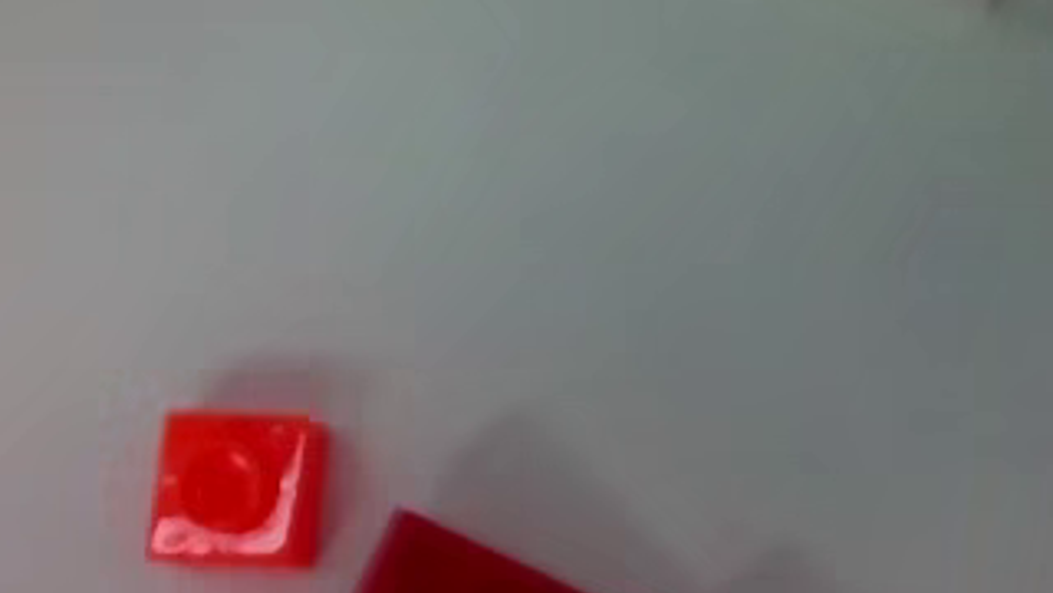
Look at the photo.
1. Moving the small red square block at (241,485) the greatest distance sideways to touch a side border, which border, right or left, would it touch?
right
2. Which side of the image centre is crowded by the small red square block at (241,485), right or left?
left
